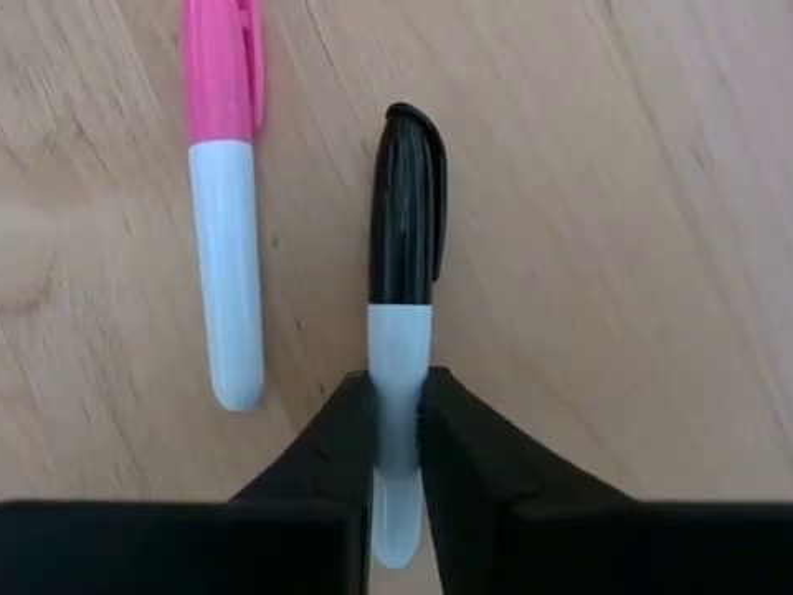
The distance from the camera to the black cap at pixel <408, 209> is 8 centimeters.
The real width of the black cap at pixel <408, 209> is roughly 1 centimeter.
